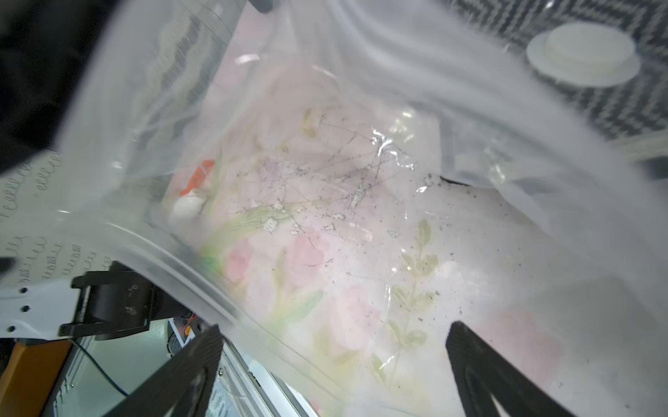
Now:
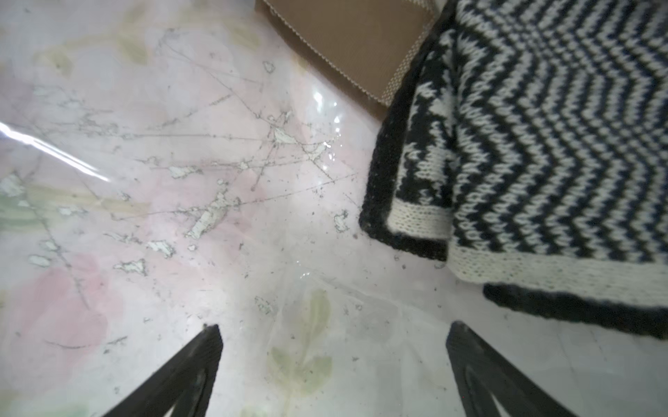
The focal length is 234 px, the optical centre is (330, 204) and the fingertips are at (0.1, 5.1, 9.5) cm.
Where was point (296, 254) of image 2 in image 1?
[405, 204]
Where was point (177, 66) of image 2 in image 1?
[329, 131]
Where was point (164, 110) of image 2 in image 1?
[327, 153]
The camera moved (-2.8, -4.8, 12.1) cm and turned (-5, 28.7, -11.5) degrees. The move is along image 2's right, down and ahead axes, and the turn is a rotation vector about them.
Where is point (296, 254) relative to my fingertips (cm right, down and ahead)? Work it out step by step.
In image 1: (405, 204)
Lens distortion: small
With the camera's turn undone = (405, 204) rotated by (5, -28.7, 11.5) degrees = (286, 186)
Shift in y = 186 - 254 = -68 px
Pixels from centre = 186 - 204 = -18 px
Depth = (focal length * move down - pixels from centre * move ahead) / shift = (234 * (-4.8) - (-18) * 12.1) / (-68) = (-1123.2 - (-217.8)) / (-68) = -905.4 / (-68) = 13.3 cm
Right of the camera ≈ -2.0 cm
Down from the camera ≈ 2.7 cm
Offset = (right, down, depth) - fingertips = (-2.0, 2.7, 13.3) - (0.1, 5.1, 9.5) = (-2.1, -2.4, 3.8) cm
Between the fingers? no
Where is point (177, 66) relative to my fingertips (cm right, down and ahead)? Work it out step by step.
In image 1: (329, 131)
Lens distortion: small
With the camera's turn undone = (329, 131) rotated by (5, -28.7, 11.5) degrees = (220, 85)
Shift in x = 220 - 177 = 43 px
Pixels from centre = 220 - 330 = -110 px
Depth = (focal length * move right - pixels from centre * move ahead) / shift = (234 * (-2.8) - (-110) * 12.1) / 43 = (-655.2 - (-1331)) / 43 = 675.8 / 43 = 15.7 cm
Right of the camera ≈ -10.3 cm
Down from the camera ≈ -8.7 cm
Offset = (right, down, depth) - fingertips = (-10.3, -8.7, 15.7) - (0.1, 5.1, 9.5) = (-10.4, -13.8, 6.2) cm
Between the fingers? no
